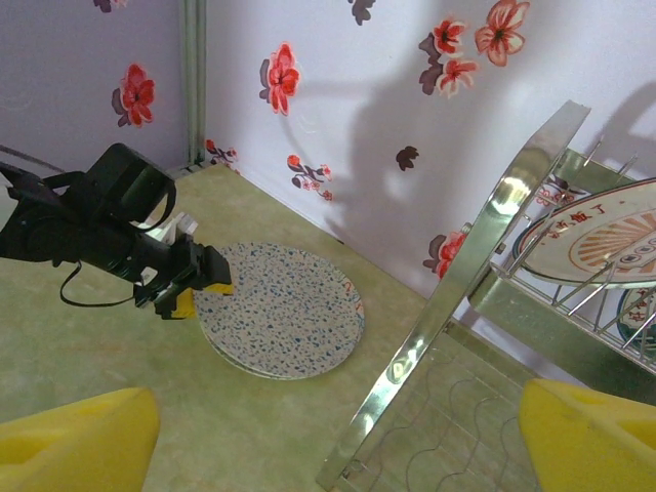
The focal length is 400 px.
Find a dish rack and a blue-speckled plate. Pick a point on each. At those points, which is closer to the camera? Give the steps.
Dish rack: at (566, 323), depth ≈ 20.6 cm
Blue-speckled plate: at (290, 323), depth ≈ 58.9 cm
Comparison: 20.6 < 58.9
Closer: dish rack
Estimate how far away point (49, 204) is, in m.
0.329
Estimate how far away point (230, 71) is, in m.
0.748
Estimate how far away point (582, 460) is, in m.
0.072
